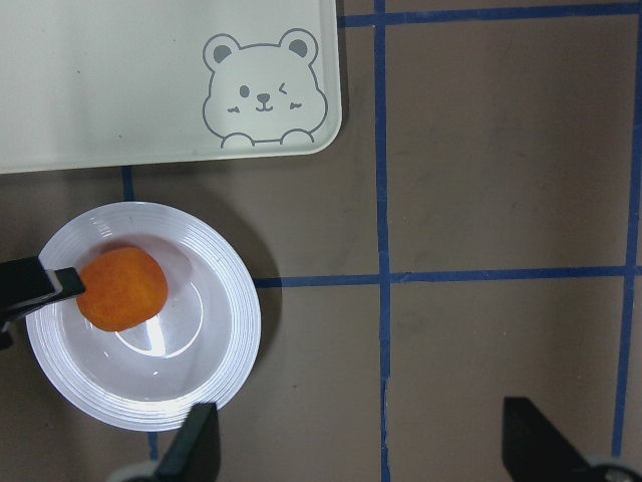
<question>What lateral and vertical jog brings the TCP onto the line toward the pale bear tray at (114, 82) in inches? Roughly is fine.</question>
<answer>Correction is 8 inches to the left and 7 inches up.</answer>
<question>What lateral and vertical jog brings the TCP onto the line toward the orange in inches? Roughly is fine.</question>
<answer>Correction is 7 inches to the left and 0 inches up.</answer>
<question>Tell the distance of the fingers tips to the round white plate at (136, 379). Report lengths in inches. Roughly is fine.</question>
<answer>The fingertips are 15 inches from the round white plate.</answer>
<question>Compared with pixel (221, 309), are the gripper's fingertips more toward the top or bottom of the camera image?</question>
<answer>The gripper's fingertips are closer to the bottom edge than pixel (221, 309).</answer>
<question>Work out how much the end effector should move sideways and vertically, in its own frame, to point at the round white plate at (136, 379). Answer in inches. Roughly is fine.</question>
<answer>The alignment correction needed for the round white plate at (136, 379) in the gripper's frame is 8 inches to the left and 4 inches down.</answer>
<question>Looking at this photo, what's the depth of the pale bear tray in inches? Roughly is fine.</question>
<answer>Roughly 17 inches.</answer>
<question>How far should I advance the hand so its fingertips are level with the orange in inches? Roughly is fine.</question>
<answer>Estimated 10 inches.</answer>
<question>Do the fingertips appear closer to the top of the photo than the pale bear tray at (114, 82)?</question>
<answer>No.</answer>
